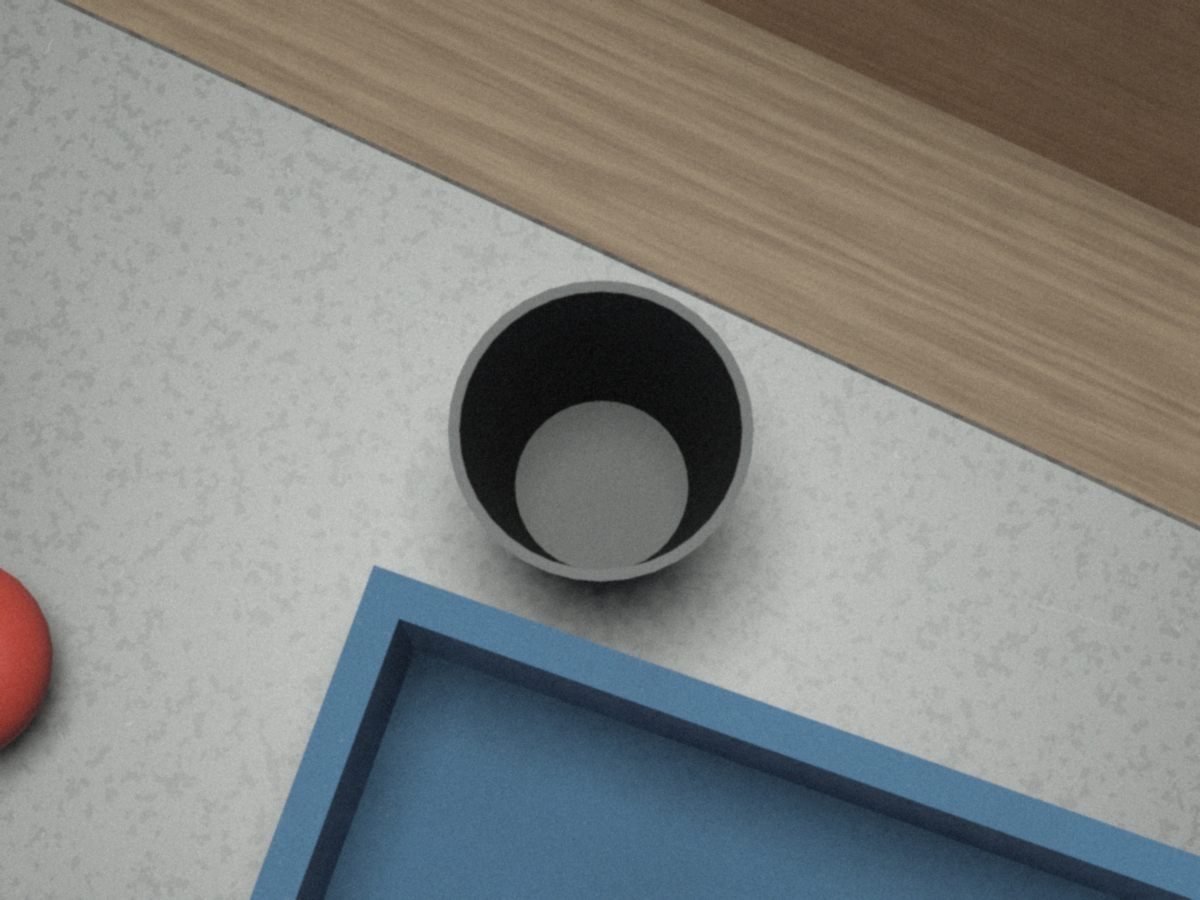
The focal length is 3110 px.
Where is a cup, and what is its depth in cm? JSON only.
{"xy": [600, 431], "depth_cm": 91.1}
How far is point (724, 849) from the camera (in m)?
0.891
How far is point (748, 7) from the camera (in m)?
1.739
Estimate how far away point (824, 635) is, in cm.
90.4
